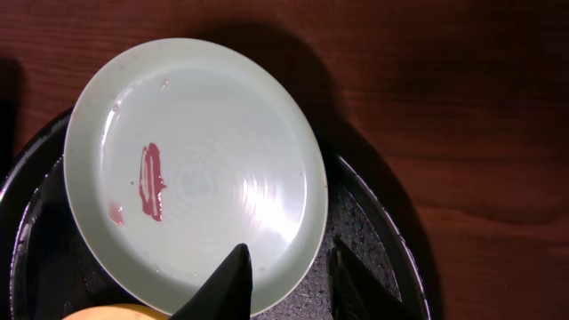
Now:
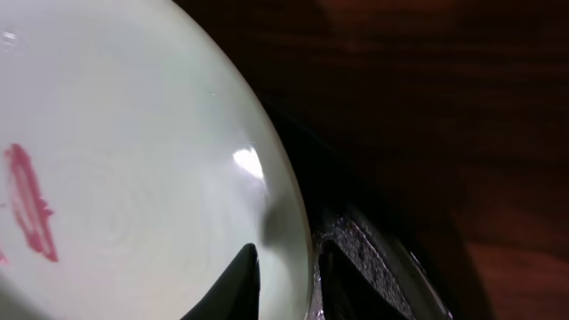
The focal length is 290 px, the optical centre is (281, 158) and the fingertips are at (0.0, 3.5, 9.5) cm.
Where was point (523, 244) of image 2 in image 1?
[445, 205]
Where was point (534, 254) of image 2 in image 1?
[451, 211]
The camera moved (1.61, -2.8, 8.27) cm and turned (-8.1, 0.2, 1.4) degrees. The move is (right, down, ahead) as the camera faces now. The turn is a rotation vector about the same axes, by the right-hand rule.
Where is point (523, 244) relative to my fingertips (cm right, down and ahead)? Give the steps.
Match in image 1: (445, 205)
Lens distortion: small
Without the rotation = (445, 205) rotated by (8.1, -0.2, -1.4) degrees = (442, 160)
Parallax in y = 160 - 244 = -84 px
Pixels from centre = 160 - 158 = 2 px
Depth = (focal length * move down - pixels from centre * move ahead) / parallax = (290 * (-2.8) - 2 * 8.27) / (-84) = (-812 - 16.54) / (-84) = -828.54 / (-84) = 9.9 cm
Right of the camera = (x - centre x) * depth / focal length = (523 - 281) * 9.9 / 290 = 8.3 cm
Down from the camera = (y - centre y) * depth / focal length = (244 - 158) * 9.9 / 290 = 2.9 cm
From the fingertips = (right, down, depth) - fingertips = (8.3, 2.9, 9.9) - (0.0, 3.5, 9.5) = (8.3, -0.6, 0.4) cm
Between the fingers? no
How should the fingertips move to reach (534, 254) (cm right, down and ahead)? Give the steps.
Match in image 1: (451, 211)
Lens distortion: small
Without the rotation = (451, 211) rotated by (8.1, -0.2, -1.4) degrees = (448, 165)
Parallax in y = 165 - 254 = -89 px
Pixels from centre = 165 - 158 = 7 px
Depth = (focal length * move down - pixels from centre * move ahead) / parallax = (290 * (-2.8) - 7 * 8.27) / (-89) = (-812 - 57.89) / (-89) = -869.89 / (-89) = 9.8 cm
Right of the camera: about 8.7 cm
Down from the camera: about 3.3 cm
From the fingertips = (right, down, depth) - fingertips = (8.7, 3.3, 9.8) - (0.0, 3.5, 9.5) = (8.7, -0.2, 0.3) cm
Between the fingers? no
